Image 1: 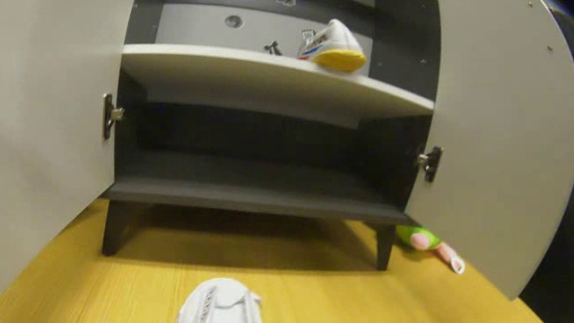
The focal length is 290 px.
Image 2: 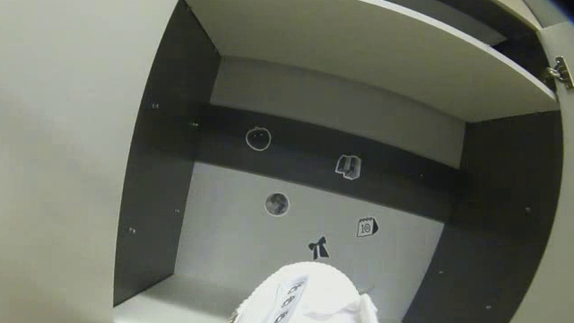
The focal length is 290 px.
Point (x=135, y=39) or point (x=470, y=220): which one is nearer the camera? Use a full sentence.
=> In the comparison between point (x=135, y=39) and point (x=470, y=220), the closer to the camera is point (x=135, y=39).
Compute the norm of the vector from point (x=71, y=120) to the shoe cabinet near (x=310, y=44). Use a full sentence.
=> In the real scene, point (x=71, y=120) and the shoe cabinet near (x=310, y=44) are separated by 37.7 cm, point to point.
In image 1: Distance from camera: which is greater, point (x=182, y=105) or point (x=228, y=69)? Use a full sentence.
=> Between point (x=182, y=105) and point (x=228, y=69), the one lying at greater depth is point (x=182, y=105).
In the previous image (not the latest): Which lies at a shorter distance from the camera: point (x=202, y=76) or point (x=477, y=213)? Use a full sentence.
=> Measured from the camera, the closer of point (x=202, y=76) and point (x=477, y=213) is point (x=477, y=213).
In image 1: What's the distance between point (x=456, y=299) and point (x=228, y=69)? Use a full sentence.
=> As the crow flies, point (x=456, y=299) to point (x=228, y=69) is 58.4 cm.
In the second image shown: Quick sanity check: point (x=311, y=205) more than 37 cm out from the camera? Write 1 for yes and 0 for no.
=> 1
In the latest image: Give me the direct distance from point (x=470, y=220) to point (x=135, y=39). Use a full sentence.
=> As the crow flies, point (x=470, y=220) to point (x=135, y=39) is 54.2 cm.
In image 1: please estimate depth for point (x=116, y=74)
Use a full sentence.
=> Point (x=116, y=74) has a depth from the camera of 32.3 cm.
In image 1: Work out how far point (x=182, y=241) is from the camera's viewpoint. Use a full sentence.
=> The range from the camera to point (x=182, y=241) is 45.7 cm.
